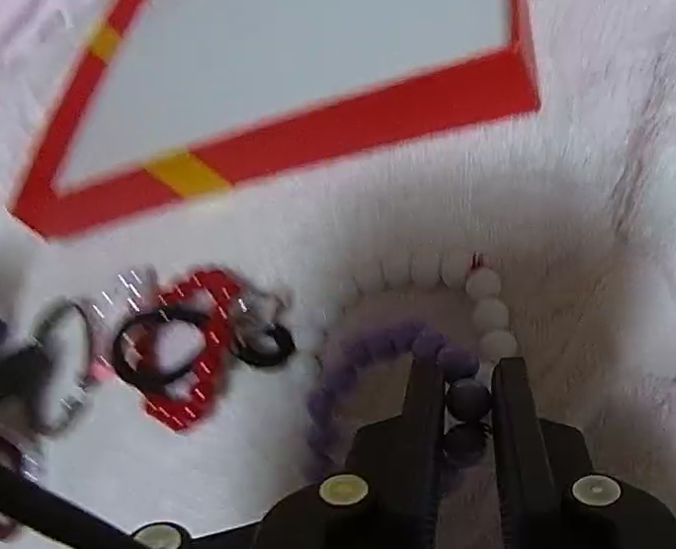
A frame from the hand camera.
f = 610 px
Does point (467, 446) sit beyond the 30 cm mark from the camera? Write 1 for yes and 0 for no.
0

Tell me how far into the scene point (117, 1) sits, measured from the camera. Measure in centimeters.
37.2 cm.

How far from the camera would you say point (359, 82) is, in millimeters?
232 mm.

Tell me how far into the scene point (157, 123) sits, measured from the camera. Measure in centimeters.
29.4 cm.

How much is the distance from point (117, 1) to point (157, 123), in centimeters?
14.9 cm.

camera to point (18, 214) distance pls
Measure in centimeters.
28.5 cm.

